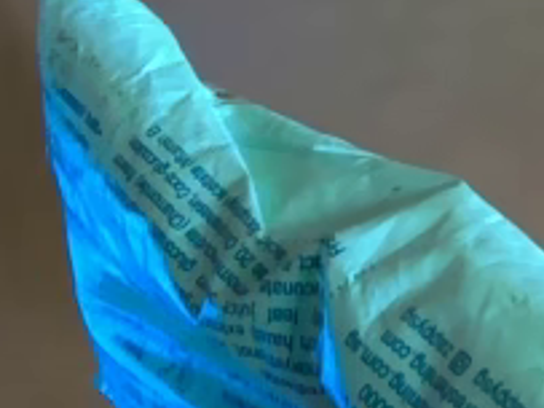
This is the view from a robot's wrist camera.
Which is closer to where the photo was taken from, the surface at column 138, row 76 or the surface at column 247, row 33?

the surface at column 138, row 76

In this image, which is closer: the surface at column 191, row 339 or the surface at column 507, row 89?

the surface at column 191, row 339

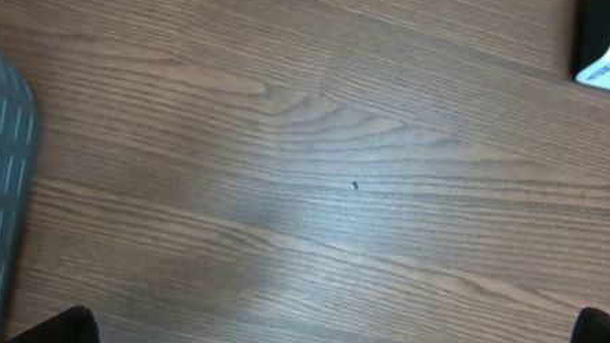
Which is closer to where the photo was taken from, the surface at column 166, row 288 or the surface at column 571, row 105?

the surface at column 166, row 288

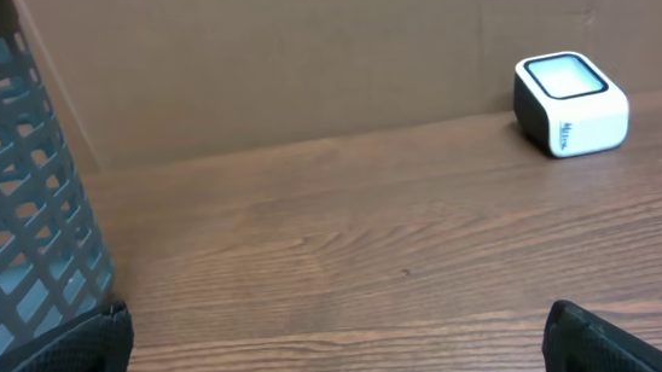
Which is closer to where the photo was taken from, the surface at column 631, row 274 or the surface at column 187, row 39?

the surface at column 631, row 274

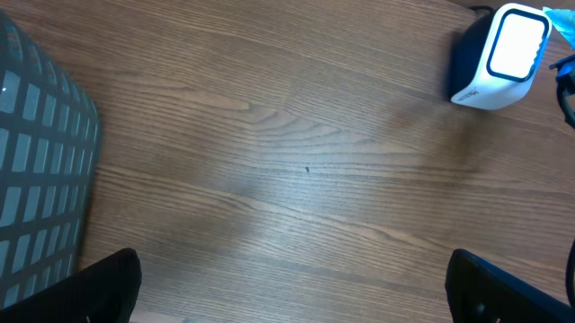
Which is closer to where the photo was taken from, the surface at column 371, row 208 or the surface at column 478, row 299?

the surface at column 478, row 299

